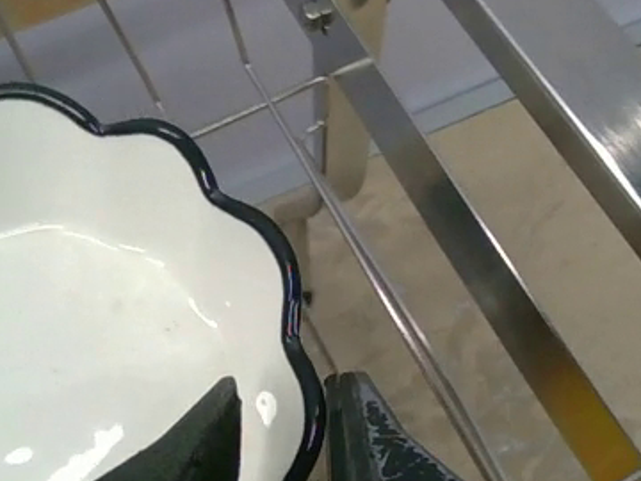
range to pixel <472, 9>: 14 cm
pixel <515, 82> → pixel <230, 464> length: 8 cm
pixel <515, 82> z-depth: 14 cm
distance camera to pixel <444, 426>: 52 cm
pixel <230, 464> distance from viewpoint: 12 cm
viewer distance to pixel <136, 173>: 16 cm
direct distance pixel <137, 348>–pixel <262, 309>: 4 cm
